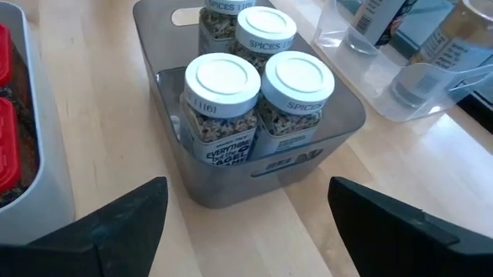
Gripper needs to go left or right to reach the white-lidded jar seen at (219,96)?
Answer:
Should be left.
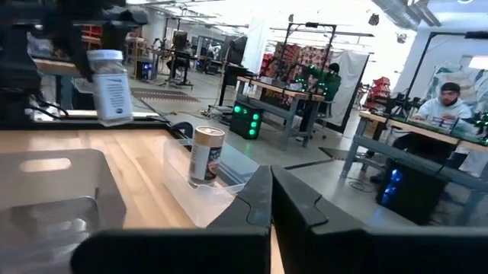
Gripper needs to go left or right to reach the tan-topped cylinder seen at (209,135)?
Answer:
Should be left.
